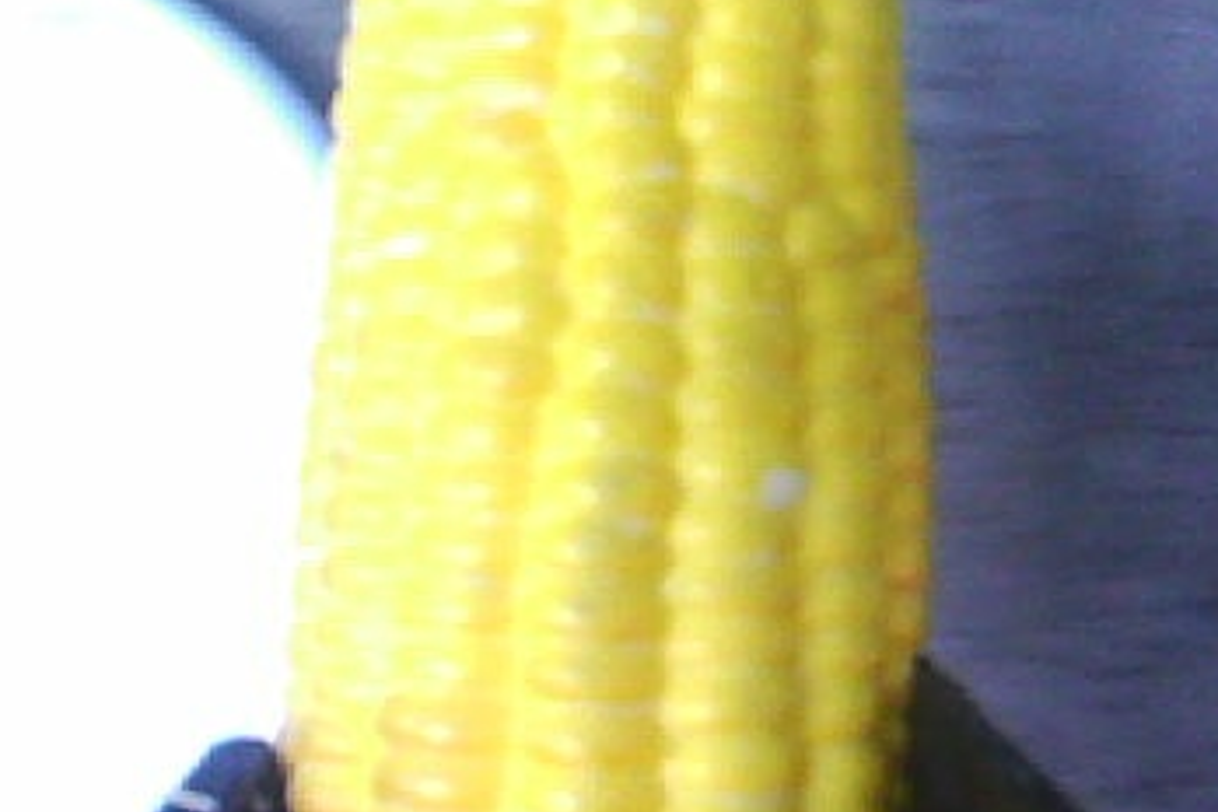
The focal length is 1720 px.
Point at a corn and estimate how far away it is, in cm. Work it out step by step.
Location: (617, 488)
Endpoints: (313, 425), (926, 429)
Size in pixels = sqrt((926 - 313)^2 + (429 - 425)^2) = 613 px
True size ≈ 4.0 cm
Distance = focal length * true size / size in pixels = 1720 * 4.0 / 613 = 11.2 cm
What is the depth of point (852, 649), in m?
0.11
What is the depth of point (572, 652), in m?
0.10
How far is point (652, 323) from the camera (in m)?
0.10
